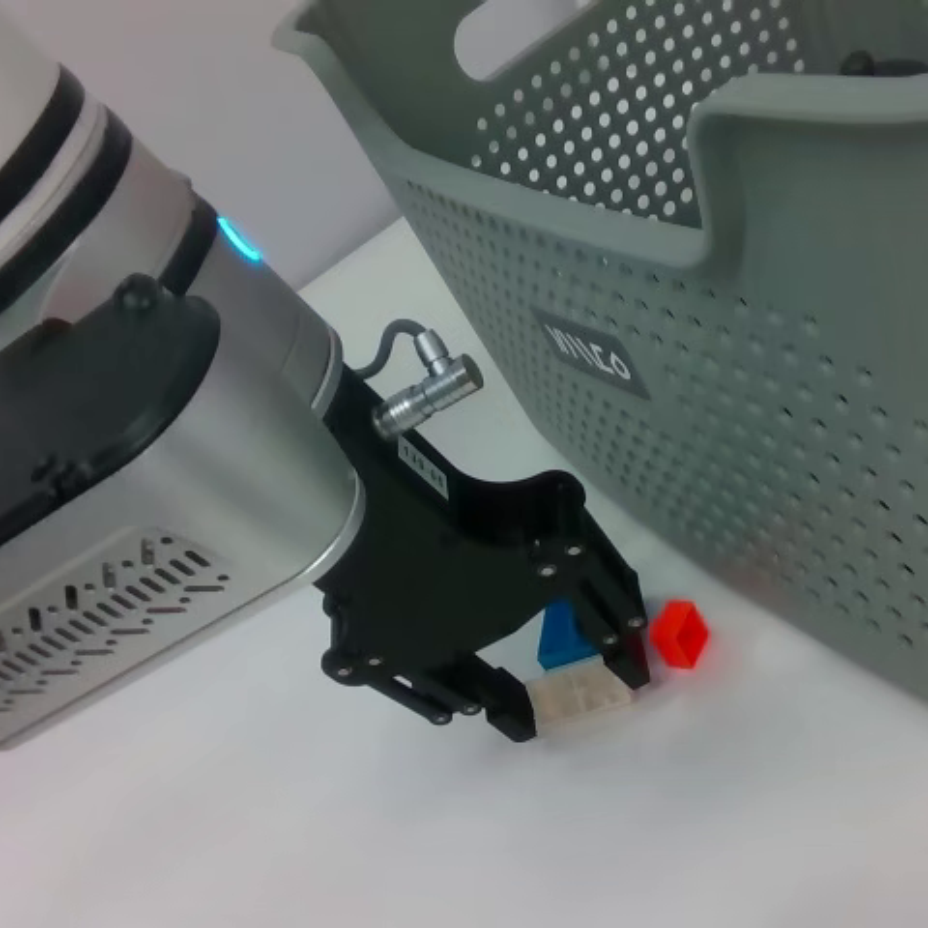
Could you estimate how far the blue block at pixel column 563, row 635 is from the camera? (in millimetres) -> In camera coordinates, the blue block at pixel column 563, row 635 has a depth of 390 mm.
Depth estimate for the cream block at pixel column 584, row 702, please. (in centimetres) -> Relative to the camera, the cream block at pixel column 584, row 702 sits at a depth of 37 cm.
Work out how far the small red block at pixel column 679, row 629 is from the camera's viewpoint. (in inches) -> The estimated depth of the small red block at pixel column 679, row 629 from the camera is 14 in.
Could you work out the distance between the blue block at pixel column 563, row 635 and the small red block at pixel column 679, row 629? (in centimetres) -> From the blue block at pixel column 563, row 635 to the small red block at pixel column 679, row 629 it is 5 cm.
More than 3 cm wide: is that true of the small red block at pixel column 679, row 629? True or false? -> False.
